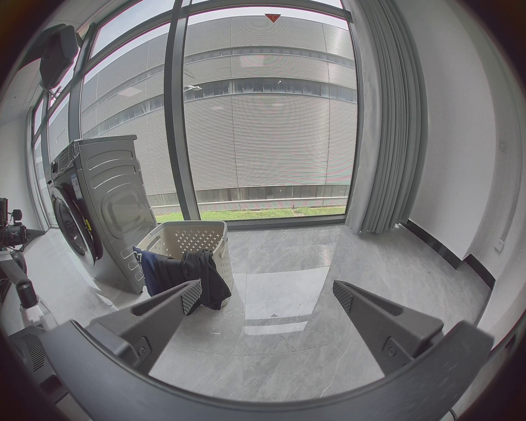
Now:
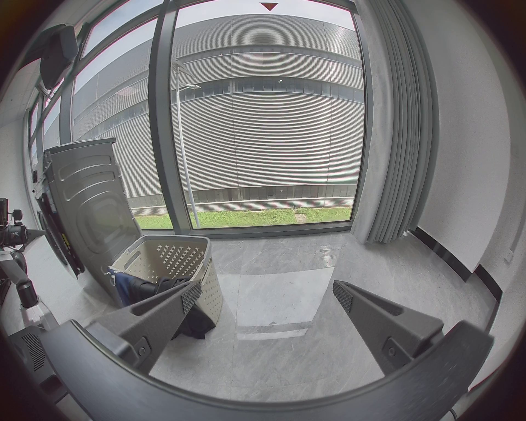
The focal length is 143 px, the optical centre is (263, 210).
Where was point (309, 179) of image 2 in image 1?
[308, 176]
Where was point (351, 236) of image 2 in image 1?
[346, 227]
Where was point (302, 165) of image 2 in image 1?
[301, 163]
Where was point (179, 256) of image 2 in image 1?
[195, 239]
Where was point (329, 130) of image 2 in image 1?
[327, 129]
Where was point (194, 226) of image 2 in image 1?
[202, 219]
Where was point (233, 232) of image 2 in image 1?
[239, 224]
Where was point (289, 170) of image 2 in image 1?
[290, 168]
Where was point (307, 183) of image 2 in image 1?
[305, 179]
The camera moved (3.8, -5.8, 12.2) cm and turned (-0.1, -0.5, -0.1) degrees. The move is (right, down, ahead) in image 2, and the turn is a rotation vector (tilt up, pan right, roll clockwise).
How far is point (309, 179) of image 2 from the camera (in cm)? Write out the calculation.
Match in image 1: (308, 176)
Lens distortion: small
With the camera's turn undone = (308, 176) rotated by (0.1, 0.5, 0.1) degrees = (309, 176)
Parallax in y = 176 - 179 = -3 px, too small to triangulate
Depth ≈ 104.9 cm
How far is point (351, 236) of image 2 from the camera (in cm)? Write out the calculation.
Match in image 1: (346, 227)
Lens distortion: too large to triangulate
Depth ≈ 107.7 cm
